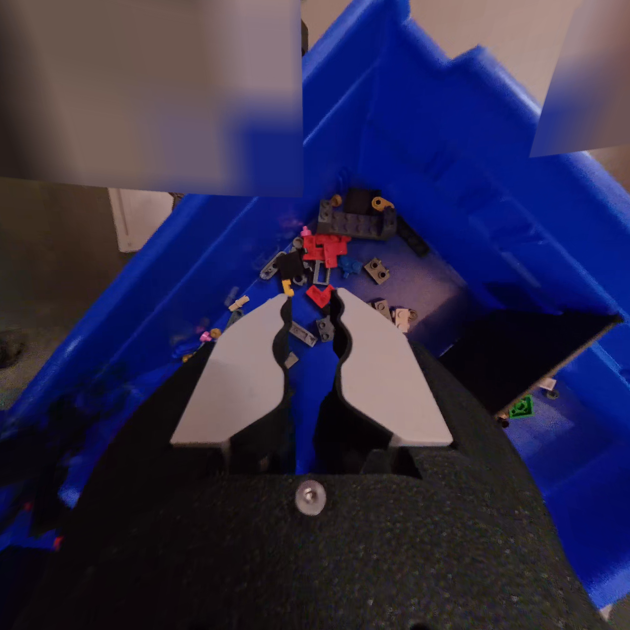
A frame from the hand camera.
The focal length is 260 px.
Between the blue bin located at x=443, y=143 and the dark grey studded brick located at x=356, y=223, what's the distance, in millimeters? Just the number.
70

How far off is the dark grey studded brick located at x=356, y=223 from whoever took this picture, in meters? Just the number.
0.171

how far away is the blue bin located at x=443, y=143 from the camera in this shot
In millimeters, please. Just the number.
107

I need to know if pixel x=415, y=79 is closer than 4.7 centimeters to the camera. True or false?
False

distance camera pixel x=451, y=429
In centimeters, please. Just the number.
6.5

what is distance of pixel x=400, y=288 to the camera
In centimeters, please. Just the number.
18.4

